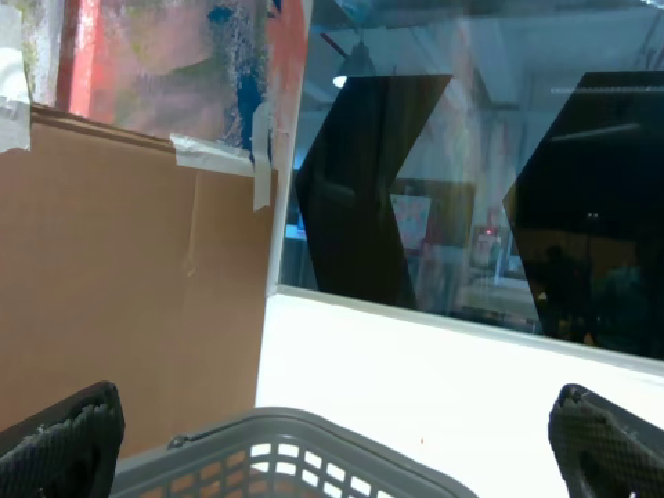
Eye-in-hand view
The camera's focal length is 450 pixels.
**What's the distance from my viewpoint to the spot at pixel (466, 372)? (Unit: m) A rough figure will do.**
0.75 m

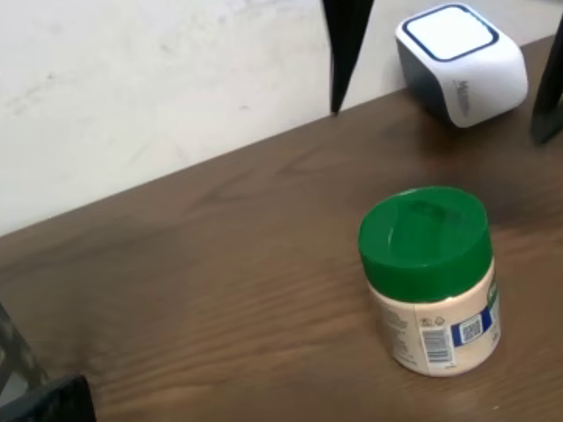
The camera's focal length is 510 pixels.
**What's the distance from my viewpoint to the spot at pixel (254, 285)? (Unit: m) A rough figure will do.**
0.39 m

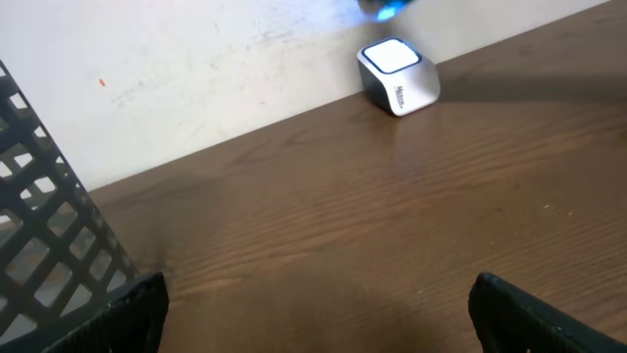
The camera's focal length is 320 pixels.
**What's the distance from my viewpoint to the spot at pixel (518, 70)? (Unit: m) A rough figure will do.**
0.52 m

